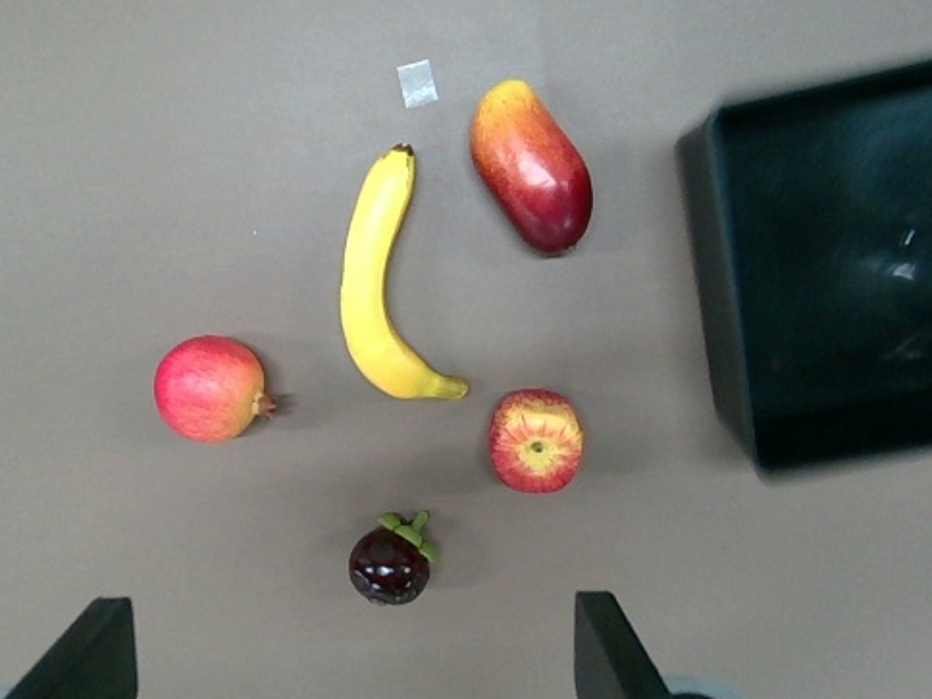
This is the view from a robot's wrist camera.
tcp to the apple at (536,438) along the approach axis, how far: about 345 millimeters
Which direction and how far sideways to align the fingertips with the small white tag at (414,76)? 16 millimeters to the right
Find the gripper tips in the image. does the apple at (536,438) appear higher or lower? higher
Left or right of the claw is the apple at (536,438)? right
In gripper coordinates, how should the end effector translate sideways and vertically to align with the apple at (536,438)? 98 millimeters to the right; 42 millimeters down
